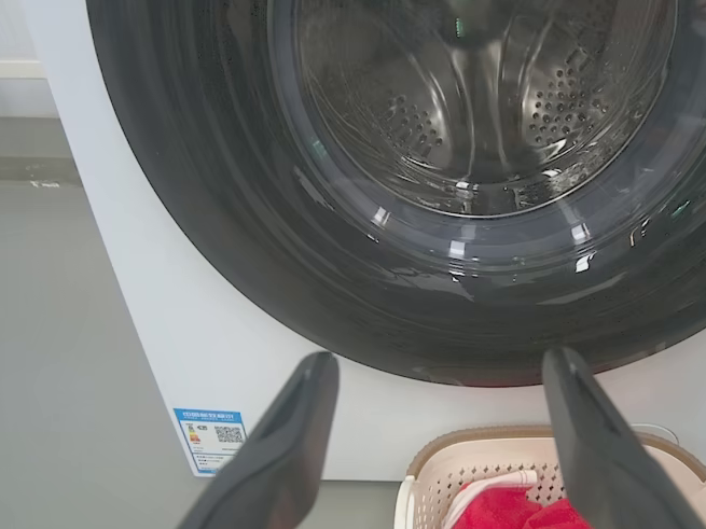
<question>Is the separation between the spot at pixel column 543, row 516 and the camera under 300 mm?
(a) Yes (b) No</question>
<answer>b</answer>
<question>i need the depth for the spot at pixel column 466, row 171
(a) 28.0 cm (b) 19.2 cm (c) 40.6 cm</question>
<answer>c</answer>
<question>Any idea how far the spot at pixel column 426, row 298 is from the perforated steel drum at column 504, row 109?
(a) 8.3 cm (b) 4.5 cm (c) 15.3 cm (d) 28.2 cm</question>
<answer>c</answer>
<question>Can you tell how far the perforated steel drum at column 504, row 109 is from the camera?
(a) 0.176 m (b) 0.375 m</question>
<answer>b</answer>
